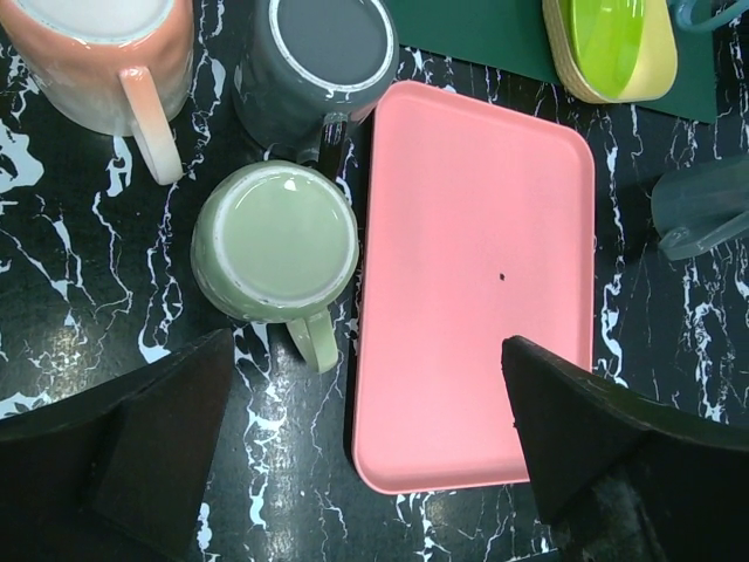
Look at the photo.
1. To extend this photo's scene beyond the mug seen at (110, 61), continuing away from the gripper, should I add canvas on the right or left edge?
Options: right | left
left
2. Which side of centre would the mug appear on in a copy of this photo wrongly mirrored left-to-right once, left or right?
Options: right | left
right
